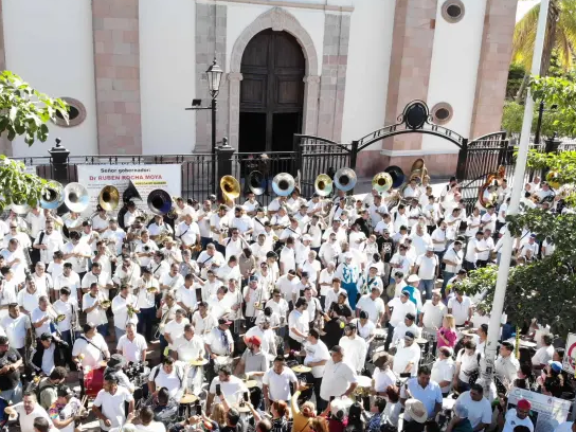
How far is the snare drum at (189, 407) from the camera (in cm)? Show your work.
Edge pixels: (188, 392), (188, 418)
Real size ≈ 32.2 cm
Apparent size = 418 − 392 = 26 px
Focal length ≈ 700 px
Depth = focal length × real size ÷ apparent size = 700 × 32.2 ÷ 26 = 866.9 cm
